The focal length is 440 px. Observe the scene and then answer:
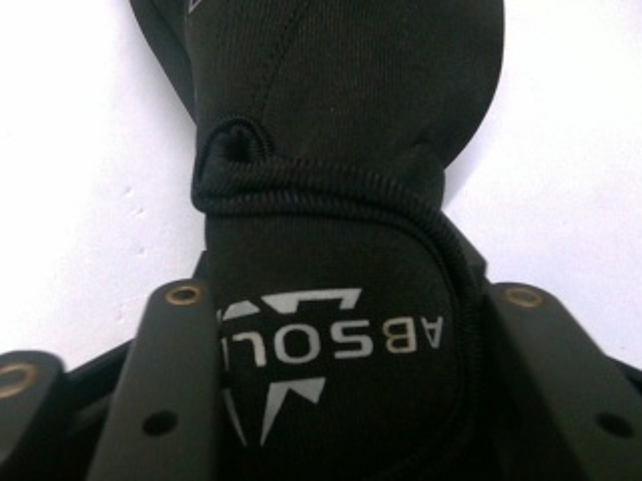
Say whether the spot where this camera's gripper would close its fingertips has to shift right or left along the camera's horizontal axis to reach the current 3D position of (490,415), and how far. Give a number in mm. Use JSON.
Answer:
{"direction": "right", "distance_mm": 23}

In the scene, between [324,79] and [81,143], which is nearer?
[324,79]

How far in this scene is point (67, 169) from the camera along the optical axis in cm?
11.8

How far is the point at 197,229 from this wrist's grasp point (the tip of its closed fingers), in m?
0.039

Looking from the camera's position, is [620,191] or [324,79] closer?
[324,79]

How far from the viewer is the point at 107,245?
114 millimetres

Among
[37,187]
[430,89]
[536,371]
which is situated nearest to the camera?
[536,371]

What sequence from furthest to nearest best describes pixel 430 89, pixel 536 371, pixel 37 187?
pixel 37 187 → pixel 430 89 → pixel 536 371

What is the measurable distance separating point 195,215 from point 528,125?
10.1cm

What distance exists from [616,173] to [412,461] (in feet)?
0.358

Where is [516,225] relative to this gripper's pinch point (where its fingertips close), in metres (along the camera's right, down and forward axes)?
(0.050, -0.006, 0.012)

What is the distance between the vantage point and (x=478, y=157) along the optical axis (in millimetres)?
128

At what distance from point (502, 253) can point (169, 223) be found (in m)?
0.092

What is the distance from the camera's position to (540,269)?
0.122 metres

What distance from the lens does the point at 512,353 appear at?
0.068m

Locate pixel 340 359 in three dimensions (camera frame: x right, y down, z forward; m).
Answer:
(0.003, 0.019, 0.068)

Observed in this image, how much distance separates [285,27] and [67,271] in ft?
0.271

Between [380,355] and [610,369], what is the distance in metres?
0.032

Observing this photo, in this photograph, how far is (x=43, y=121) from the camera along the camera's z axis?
0.399ft

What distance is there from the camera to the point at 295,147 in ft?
0.264

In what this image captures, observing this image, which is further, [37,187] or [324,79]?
[37,187]

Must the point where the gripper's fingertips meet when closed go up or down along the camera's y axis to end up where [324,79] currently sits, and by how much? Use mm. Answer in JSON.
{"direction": "up", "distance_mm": 32}

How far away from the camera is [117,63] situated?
0.421ft

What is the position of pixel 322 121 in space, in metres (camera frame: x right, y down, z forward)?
(0.000, -0.022, 0.081)

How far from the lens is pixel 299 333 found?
6.9 cm

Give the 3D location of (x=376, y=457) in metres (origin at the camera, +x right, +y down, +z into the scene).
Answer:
(0.008, 0.034, 0.068)

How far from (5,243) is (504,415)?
0.124 metres
